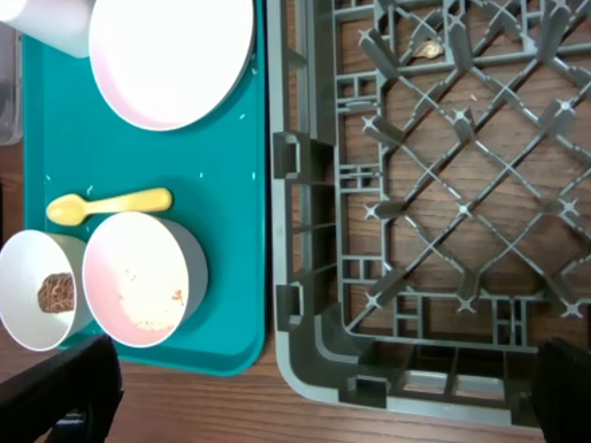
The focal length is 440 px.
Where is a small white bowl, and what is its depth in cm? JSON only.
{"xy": [40, 254], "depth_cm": 45.4}
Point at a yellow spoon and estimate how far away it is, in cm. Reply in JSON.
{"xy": [67, 212], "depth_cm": 45.0}
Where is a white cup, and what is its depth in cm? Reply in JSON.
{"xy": [40, 2], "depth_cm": 38.6}
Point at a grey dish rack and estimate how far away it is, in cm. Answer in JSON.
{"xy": [404, 368], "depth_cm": 28.5}
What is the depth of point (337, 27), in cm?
34.9
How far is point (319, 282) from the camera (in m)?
0.318
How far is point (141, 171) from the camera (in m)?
0.434
